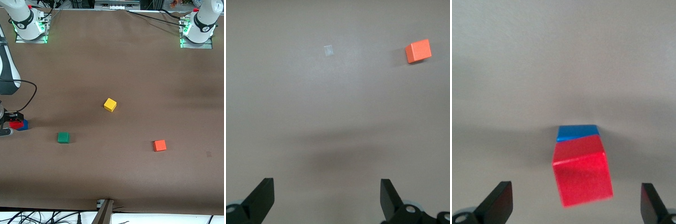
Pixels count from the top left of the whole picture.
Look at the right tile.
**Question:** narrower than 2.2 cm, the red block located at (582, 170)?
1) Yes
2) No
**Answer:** 2)

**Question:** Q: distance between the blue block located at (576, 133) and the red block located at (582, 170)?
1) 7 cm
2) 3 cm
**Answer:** 1)

